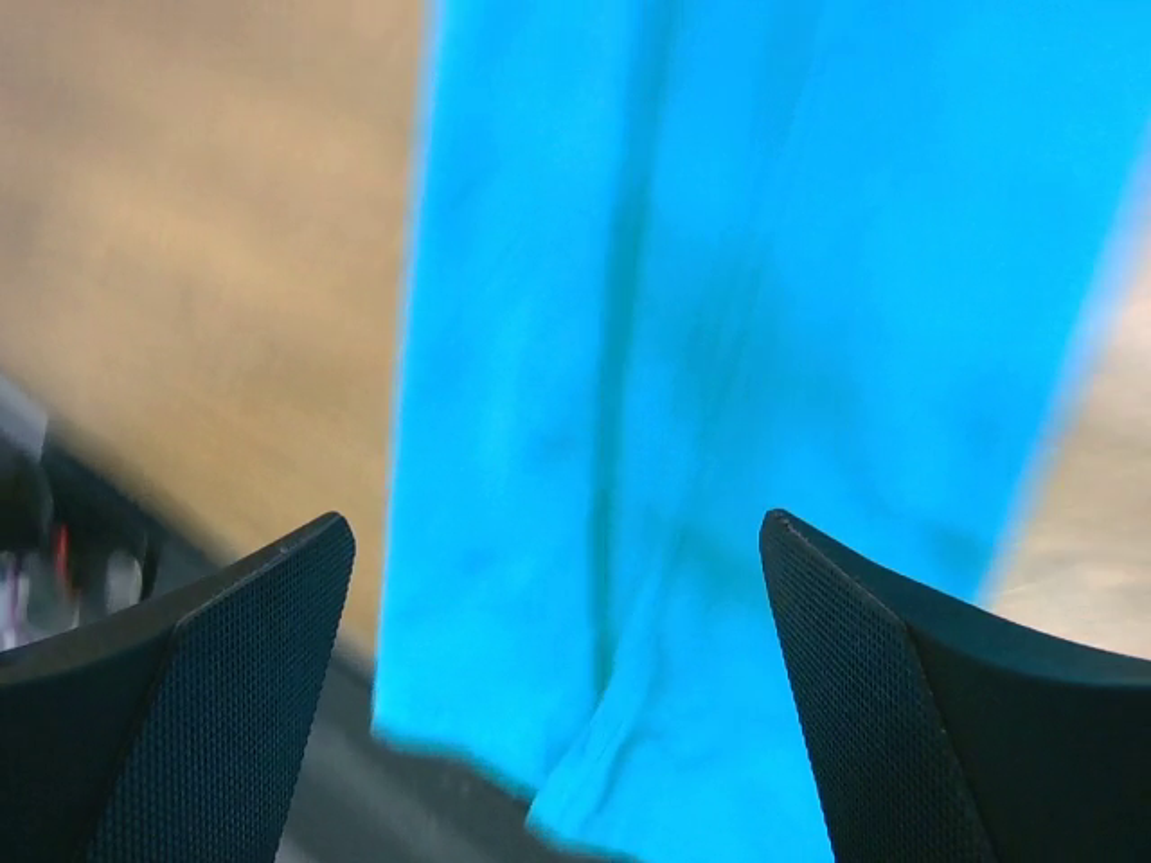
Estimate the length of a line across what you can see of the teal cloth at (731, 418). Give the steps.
Real size ≈ 23.0 cm
Opposite edges: (399, 391), (1035, 443)
Size in the image = √((1035 - 399)² + (443 - 391)²) = 638 px
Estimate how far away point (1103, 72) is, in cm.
18.5
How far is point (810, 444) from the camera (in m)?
0.234
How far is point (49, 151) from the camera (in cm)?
37.0
